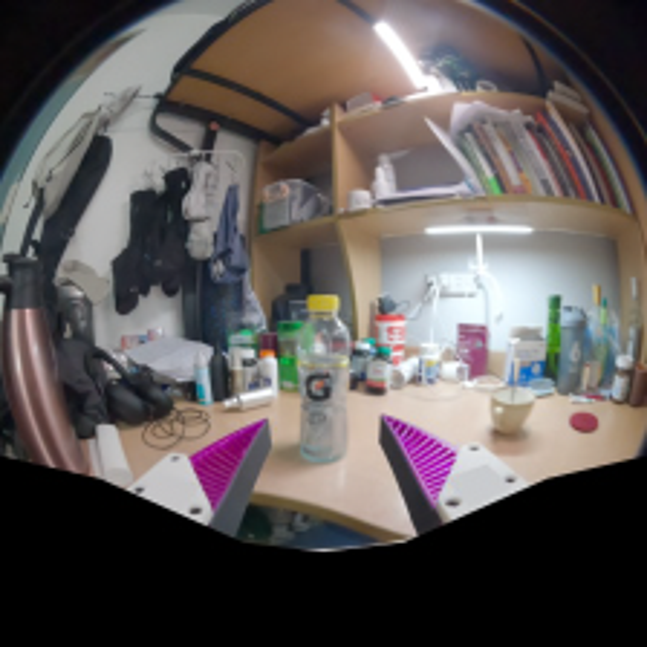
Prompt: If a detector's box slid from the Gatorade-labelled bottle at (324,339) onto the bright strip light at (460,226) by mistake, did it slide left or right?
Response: right

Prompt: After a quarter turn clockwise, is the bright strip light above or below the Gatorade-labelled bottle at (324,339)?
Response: below

